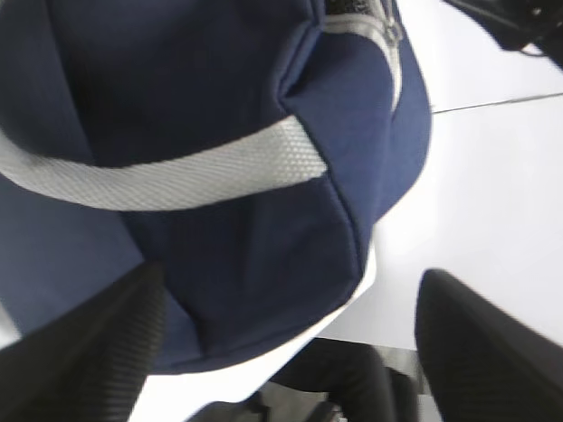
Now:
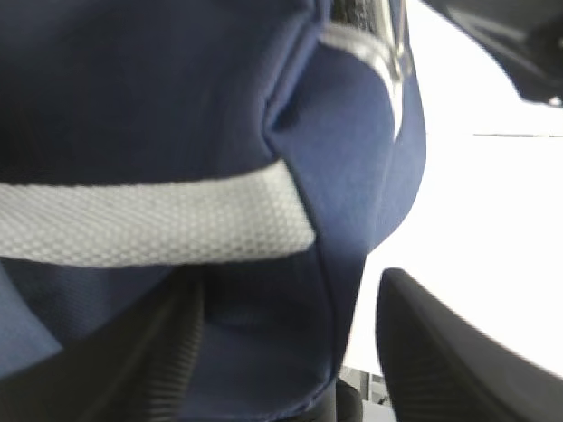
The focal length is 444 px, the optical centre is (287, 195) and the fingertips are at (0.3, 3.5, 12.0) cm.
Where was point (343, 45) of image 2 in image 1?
[344, 29]
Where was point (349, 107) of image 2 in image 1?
[351, 72]
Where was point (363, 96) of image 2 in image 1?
[363, 62]
